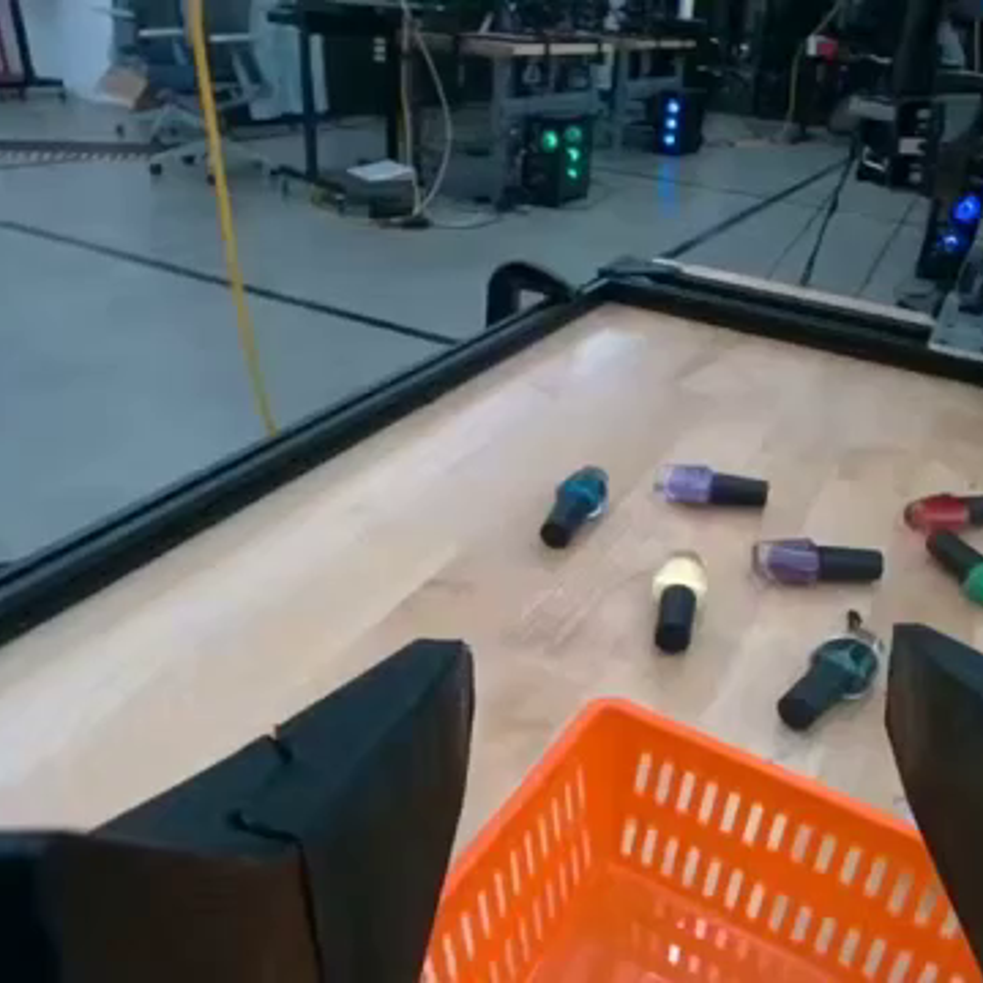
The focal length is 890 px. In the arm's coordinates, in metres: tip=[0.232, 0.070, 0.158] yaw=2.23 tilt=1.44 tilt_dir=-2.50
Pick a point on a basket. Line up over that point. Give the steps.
Basket: at (670, 864)
Spot straight below the gripper: below the image
Offset right in the image ~ 0.027 m
Offset up in the image ~ 0.102 m
Image right, in the arm's axes = (cos(yaw), sin(yaw)) = (cos(2.23), sin(2.23)) = (-0.612, 0.790)
Image up, in the arm's axes = (-sin(yaw), cos(yaw)) = (-0.790, -0.612)
Move = offset right * image right + offset up * image up = 0.027 * (-0.612, 0.790) + 0.102 * (-0.790, -0.612) = (-0.097, -0.041) m
Target = tip + move = (0.232, 0.070) + (-0.097, -0.041) = (0.135, 0.029) m
Distance to move = sqrt((-0.097)**2 + (-0.041)**2) = 0.105 m
Lined up to begin with (within 0.02 m)? 0.105 >= 0.02, so no
